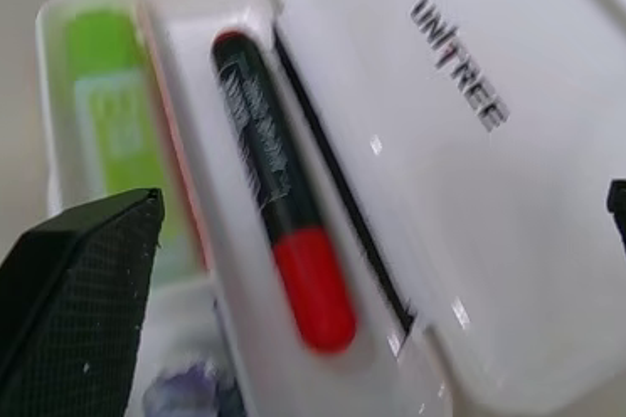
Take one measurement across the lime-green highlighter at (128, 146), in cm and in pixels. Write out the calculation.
True size ≈ 2.0 cm
Edges: (84, 158), (166, 136)
Size in the image = √((166 − 84)² + (158 − 136)²) = 85 px
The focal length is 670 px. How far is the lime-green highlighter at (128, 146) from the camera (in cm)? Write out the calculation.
Distance = focal length × true size ÷ size in the image = 670 × 2.0 ÷ 85 = 15.8 cm
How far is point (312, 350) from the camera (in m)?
0.138
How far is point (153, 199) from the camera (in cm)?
9.9
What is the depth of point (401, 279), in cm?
13.7
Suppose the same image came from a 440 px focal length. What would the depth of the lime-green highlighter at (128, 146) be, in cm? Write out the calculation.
Distance = focal length × true size ÷ size in the image = 440 × 2.0 ÷ 85 = 10.4 cm
